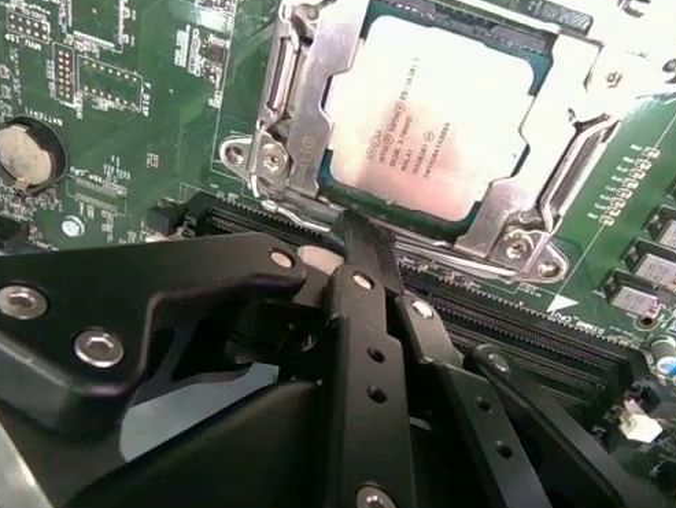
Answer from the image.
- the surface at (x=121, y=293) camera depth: 82 millimetres
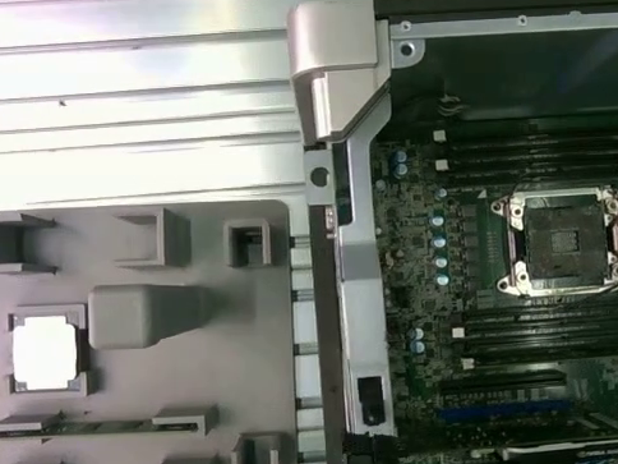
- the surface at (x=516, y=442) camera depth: 277 millimetres
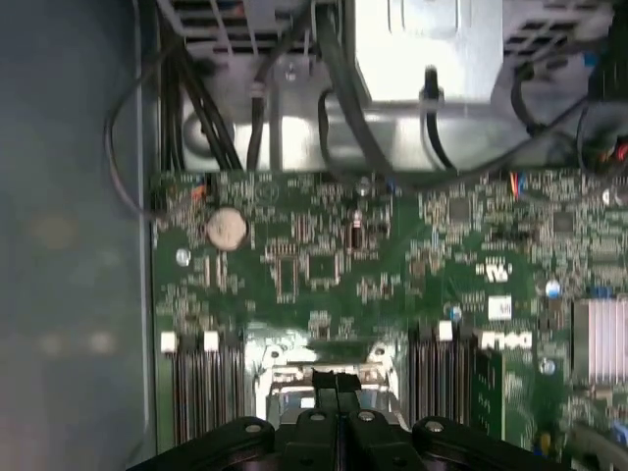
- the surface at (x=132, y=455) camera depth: 182 millimetres
